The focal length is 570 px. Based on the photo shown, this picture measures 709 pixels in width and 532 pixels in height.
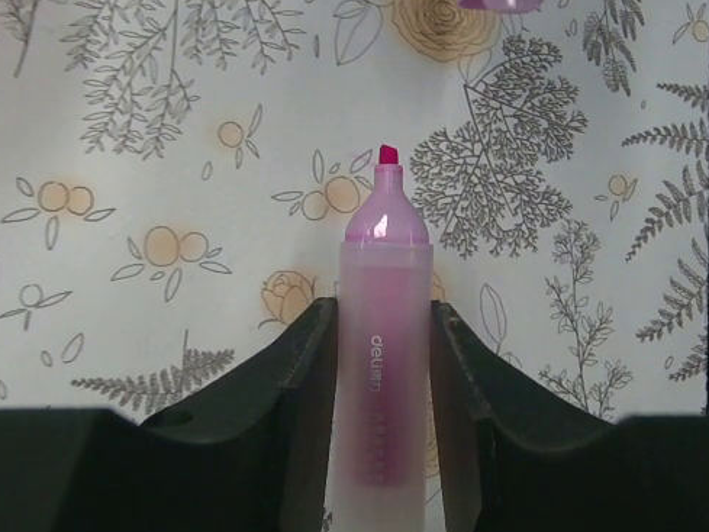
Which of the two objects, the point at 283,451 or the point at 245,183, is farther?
the point at 245,183

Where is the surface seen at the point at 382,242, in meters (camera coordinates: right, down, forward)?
(0.007, -0.006, 0.137)

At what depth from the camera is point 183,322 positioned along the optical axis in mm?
186

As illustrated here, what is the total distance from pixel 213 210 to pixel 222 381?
106mm

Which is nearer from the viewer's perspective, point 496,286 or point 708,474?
point 708,474

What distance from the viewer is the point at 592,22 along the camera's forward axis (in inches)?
8.08

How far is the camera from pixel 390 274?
0.451 ft

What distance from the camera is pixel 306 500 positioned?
0.296 ft

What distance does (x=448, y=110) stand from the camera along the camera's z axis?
19.8 cm

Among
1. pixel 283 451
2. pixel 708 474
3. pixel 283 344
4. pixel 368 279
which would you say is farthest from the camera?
pixel 368 279

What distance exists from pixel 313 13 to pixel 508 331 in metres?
0.129

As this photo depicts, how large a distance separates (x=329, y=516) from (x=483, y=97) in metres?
0.153

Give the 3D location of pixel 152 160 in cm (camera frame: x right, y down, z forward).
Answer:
(-6.5, -3.4, 18.7)

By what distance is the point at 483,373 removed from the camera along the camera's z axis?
0.306ft

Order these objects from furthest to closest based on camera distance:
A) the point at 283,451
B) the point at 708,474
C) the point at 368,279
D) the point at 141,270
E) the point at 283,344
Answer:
the point at 141,270
the point at 368,279
the point at 283,344
the point at 283,451
the point at 708,474

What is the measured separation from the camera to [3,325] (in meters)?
0.180

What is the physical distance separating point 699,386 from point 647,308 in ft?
0.117

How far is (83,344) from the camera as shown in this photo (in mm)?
183

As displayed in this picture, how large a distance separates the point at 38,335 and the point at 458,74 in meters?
0.163

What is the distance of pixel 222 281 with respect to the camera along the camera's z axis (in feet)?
0.616

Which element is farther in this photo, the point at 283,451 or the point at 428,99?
the point at 428,99

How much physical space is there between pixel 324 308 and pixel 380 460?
1.63 inches

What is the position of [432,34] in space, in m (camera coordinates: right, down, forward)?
(0.028, -0.083, 0.198)
